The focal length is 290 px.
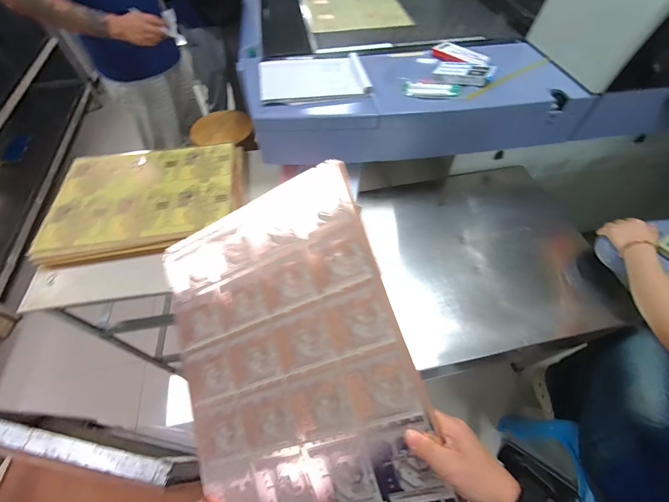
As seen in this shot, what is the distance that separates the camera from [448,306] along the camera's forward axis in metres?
0.77

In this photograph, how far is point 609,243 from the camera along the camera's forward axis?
769 millimetres

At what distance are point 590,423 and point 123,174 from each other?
4.747 feet

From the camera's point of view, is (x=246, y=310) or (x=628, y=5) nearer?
(x=246, y=310)

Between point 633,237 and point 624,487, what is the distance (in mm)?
563

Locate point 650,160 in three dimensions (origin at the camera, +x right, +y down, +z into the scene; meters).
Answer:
(1.171, -0.337, 1.084)

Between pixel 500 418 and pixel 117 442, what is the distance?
1365 mm

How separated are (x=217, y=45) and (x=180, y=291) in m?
1.47

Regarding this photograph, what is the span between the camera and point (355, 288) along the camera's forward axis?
0.39 m

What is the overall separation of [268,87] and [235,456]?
2.800ft

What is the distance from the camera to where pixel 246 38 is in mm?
1057

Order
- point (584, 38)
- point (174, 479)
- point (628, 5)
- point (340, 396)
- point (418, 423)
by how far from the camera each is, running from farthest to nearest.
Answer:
point (584, 38), point (628, 5), point (174, 479), point (340, 396), point (418, 423)

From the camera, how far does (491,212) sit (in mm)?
946

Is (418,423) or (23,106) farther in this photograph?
(23,106)

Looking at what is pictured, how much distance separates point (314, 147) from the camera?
853mm

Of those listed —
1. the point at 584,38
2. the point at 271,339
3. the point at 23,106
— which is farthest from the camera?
the point at 23,106

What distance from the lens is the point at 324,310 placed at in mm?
396

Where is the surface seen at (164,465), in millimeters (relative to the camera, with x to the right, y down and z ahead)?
(-341, 429, 584)

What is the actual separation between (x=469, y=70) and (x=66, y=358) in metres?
2.04

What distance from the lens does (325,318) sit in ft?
1.29

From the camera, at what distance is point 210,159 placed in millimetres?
935

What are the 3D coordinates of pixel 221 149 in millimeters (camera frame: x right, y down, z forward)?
(-374, -334, 963)

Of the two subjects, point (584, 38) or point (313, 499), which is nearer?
point (313, 499)
